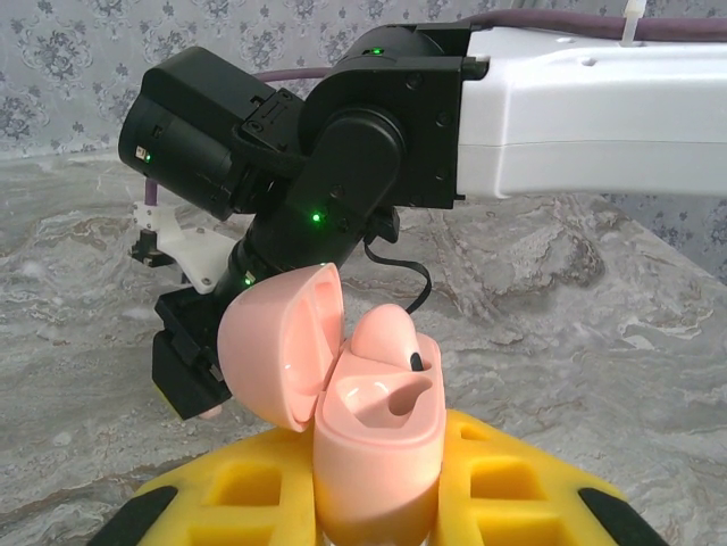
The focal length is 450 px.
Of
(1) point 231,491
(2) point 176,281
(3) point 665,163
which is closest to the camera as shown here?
(1) point 231,491

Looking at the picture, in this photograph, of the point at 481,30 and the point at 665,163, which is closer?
the point at 665,163

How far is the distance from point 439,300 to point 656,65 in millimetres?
334

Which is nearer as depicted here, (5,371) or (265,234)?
(265,234)

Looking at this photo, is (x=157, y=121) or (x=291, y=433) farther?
(x=157, y=121)

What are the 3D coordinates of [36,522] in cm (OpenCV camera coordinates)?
(-20.1, 15.0, 26.7)

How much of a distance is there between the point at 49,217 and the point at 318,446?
0.490m

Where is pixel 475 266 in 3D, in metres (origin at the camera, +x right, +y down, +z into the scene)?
(0.124, -0.008, 0.520)

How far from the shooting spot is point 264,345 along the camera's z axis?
0.211 ft

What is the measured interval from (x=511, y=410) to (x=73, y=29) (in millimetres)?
578

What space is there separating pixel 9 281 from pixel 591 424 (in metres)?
0.526

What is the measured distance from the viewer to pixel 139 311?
384 millimetres

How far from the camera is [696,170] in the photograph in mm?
165

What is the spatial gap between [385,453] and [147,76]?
8.03 inches

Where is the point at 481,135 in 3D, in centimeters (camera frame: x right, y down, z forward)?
(4.2, -5.2, 16.8)

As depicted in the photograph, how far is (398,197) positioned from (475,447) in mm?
133

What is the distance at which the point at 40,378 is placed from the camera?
32.7 centimetres

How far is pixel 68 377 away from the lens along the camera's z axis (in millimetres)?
332

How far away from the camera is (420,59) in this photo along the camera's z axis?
0.541 ft

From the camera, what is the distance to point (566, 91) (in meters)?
0.156

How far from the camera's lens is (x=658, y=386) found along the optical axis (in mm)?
448

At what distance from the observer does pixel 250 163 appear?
0.211m

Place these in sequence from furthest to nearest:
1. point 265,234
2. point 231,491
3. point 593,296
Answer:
point 593,296, point 265,234, point 231,491
